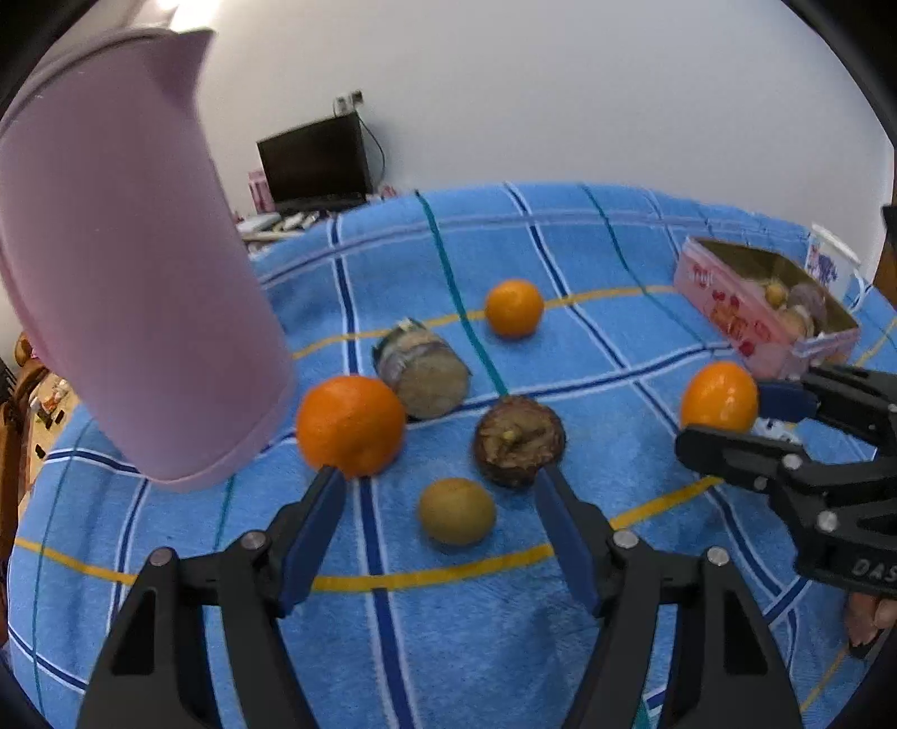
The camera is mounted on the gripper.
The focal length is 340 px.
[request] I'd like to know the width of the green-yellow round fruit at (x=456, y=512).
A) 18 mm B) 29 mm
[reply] B
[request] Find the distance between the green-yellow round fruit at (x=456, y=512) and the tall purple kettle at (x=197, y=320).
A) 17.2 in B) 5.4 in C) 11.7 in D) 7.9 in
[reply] B
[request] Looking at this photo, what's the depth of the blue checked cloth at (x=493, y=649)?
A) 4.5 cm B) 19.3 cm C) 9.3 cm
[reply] C
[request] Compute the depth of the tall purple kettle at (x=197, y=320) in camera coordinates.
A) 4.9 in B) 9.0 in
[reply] A
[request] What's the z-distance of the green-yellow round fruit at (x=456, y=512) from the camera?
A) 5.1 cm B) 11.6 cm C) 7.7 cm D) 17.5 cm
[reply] B
